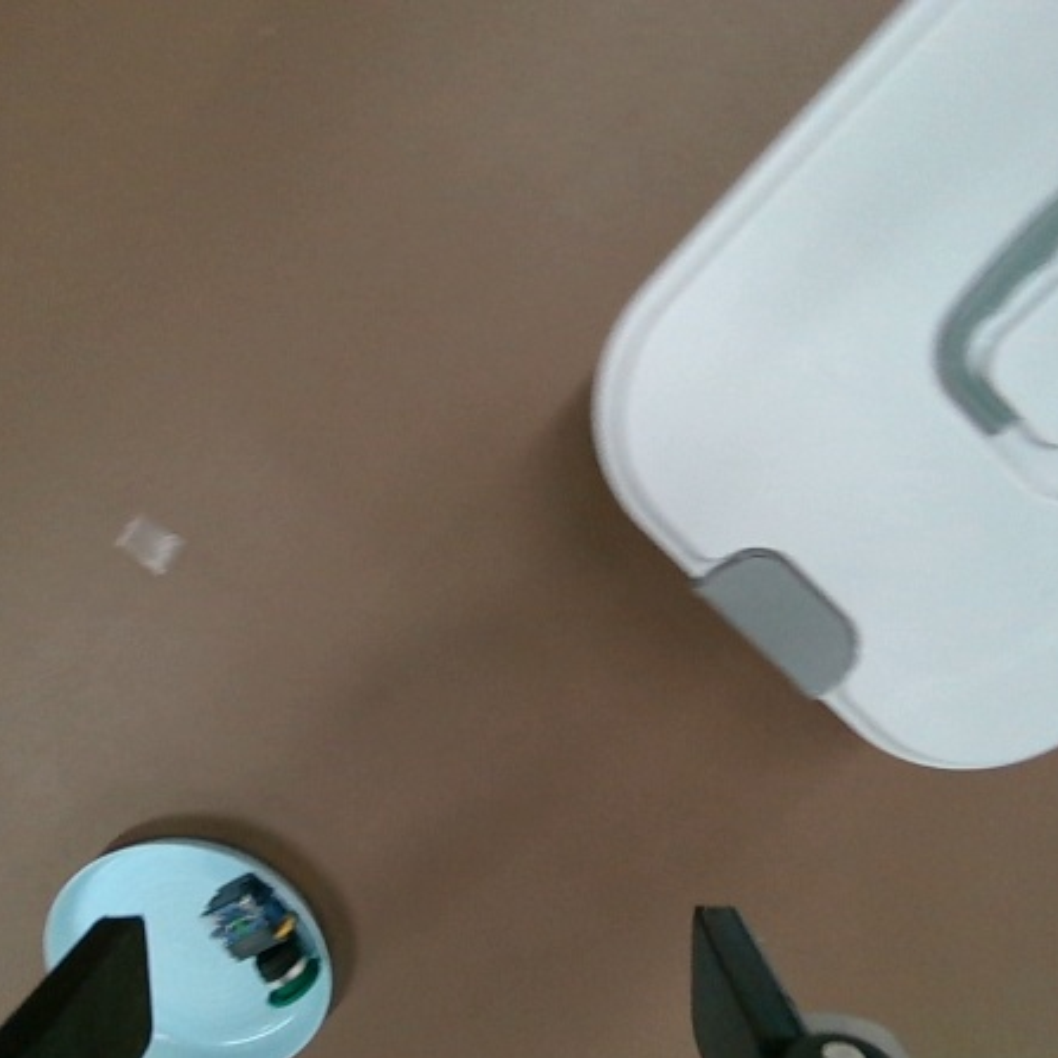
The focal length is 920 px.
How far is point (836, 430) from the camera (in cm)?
31.5
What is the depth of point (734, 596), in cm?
33.5
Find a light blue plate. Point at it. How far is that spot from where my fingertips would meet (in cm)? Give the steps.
Where the fingertips would meet: at (426, 927), depth ≈ 16.4 cm
Light blue plate: at (217, 1033), depth ≈ 61.3 cm
Ahead = object depth − fingertip depth = 61.3 − 16.4 = 44.9 cm
Right of the fingertips ≈ -16.9 cm
Down from the fingertips ≈ 24.2 cm
Straight-line distance = √(ahead² + right² + down²) = √(44.9² + (-16.9)² + 24.2²) = 53.7 cm
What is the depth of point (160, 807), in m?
0.566
